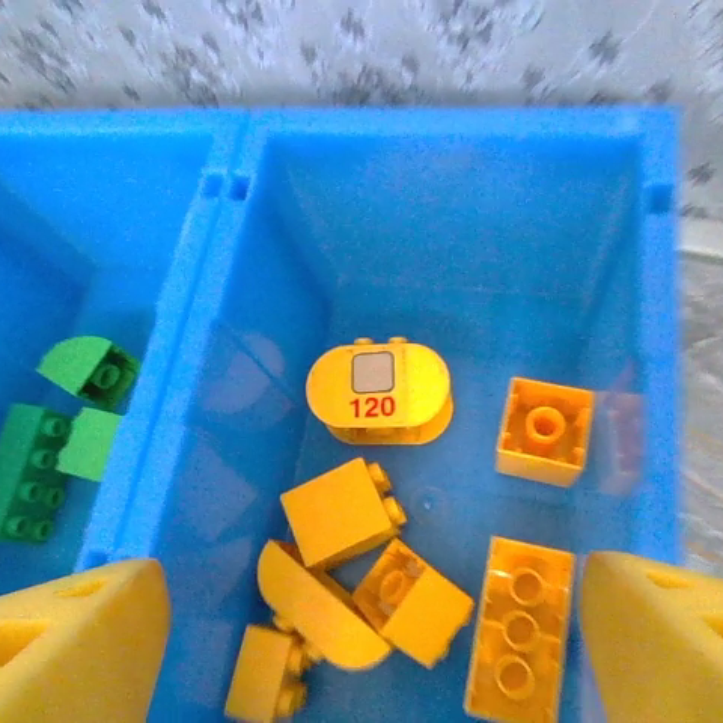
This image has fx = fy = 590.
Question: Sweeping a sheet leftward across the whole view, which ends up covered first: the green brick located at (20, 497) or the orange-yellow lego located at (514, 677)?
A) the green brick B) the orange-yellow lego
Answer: B) the orange-yellow lego

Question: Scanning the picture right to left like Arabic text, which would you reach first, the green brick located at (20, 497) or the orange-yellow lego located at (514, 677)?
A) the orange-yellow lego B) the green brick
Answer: A) the orange-yellow lego

